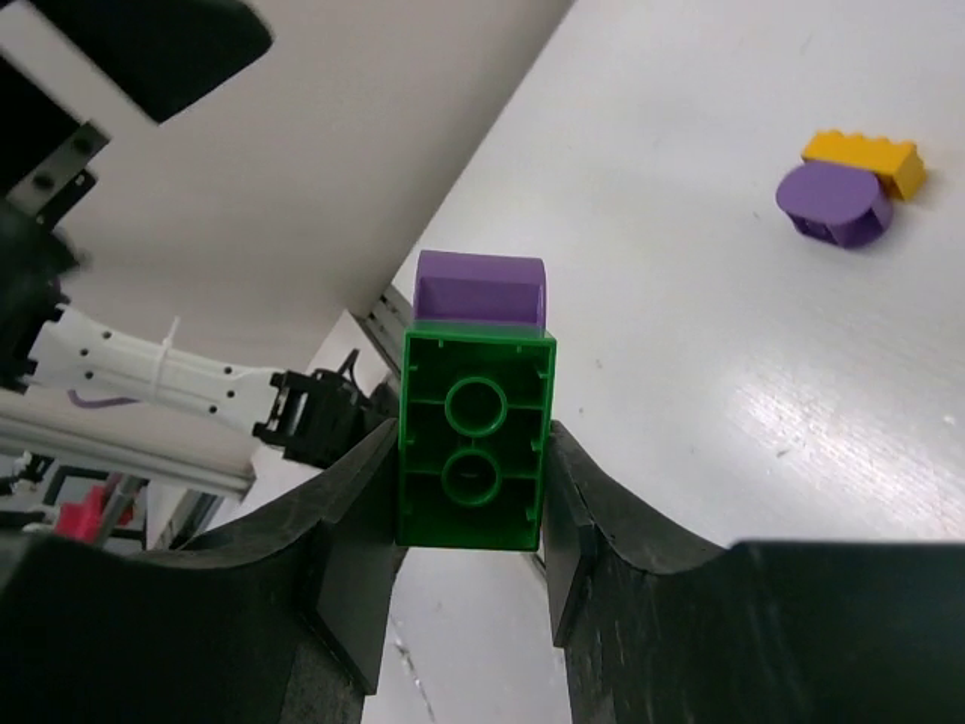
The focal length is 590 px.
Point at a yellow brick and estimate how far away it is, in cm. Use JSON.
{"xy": [896, 165], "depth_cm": 33.5}
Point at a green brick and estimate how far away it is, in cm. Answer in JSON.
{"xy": [477, 380], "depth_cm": 12.3}
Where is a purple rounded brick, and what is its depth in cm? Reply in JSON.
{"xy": [836, 204], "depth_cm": 35.3}
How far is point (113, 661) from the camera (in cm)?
4.2
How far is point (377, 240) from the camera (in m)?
0.81
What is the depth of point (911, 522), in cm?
29.3
